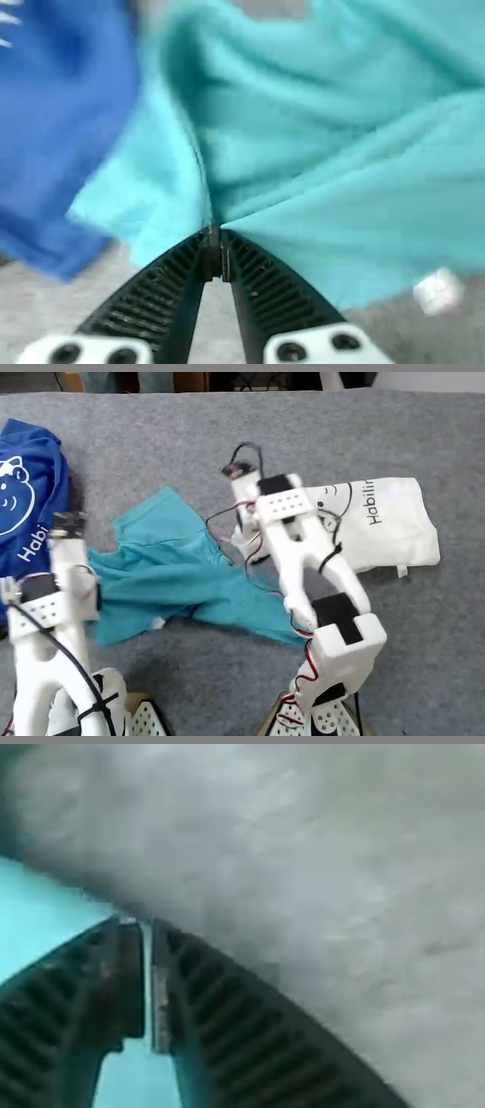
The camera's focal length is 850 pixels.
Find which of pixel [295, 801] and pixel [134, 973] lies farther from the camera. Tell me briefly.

Between pixel [295, 801] and pixel [134, 973], the greater distance from the camera belongs to pixel [295, 801].

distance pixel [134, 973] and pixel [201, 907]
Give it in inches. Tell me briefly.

Going straight from pixel [134, 973] to pixel [201, 907] covers 1.8 in.

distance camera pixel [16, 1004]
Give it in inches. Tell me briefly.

The camera is separated from pixel [16, 1004] by 4.3 in.

